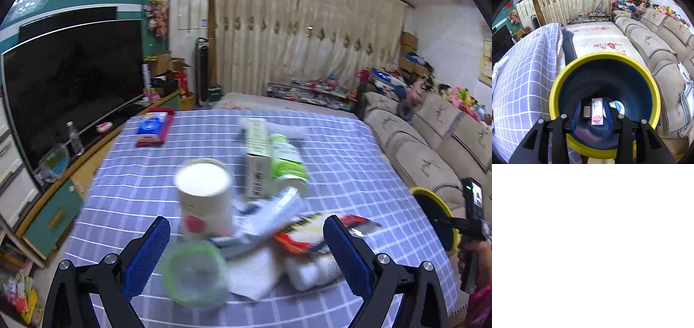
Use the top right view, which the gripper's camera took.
depth of the pink strawberry milk carton located at [597, 112]
Report lengths in centimetres. 30.6 centimetres, roughly.
depth of pixel [617, 95]
Report lengths in centimetres. 28.0 centimetres, roughly.
depth of the yellow-rimmed bin located at [654, 88]
Report lengths in centimetres. 13.0 centimetres, roughly.
depth of pixel [581, 117]
Report lengths in centimetres. 28.7 centimetres, roughly.
depth of pixel [595, 22]
Report lengths in centimetres. 158.8 centimetres, roughly.
depth of pixel [648, 88]
Report lengths in centimetres. 14.8 centimetres, roughly.
Need depth of pixel [580, 31] from the camera. Report lengths in centimetres. About 132.2 centimetres from the camera.
How far back from the lens is pixel [635, 39]? Report lengths in centimetres. 82.4 centimetres from the camera.
